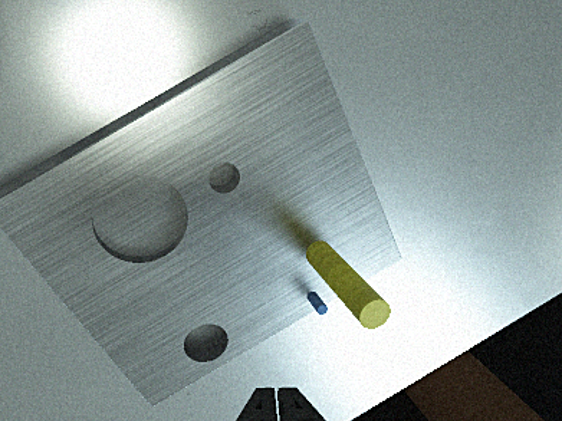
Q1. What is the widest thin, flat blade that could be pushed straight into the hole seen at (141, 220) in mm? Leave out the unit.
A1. 35

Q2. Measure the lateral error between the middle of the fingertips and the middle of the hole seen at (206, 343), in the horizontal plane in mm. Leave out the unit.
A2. 33

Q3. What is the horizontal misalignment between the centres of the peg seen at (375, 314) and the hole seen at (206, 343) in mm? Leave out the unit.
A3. 61

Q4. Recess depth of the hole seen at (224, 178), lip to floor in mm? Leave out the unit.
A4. 10

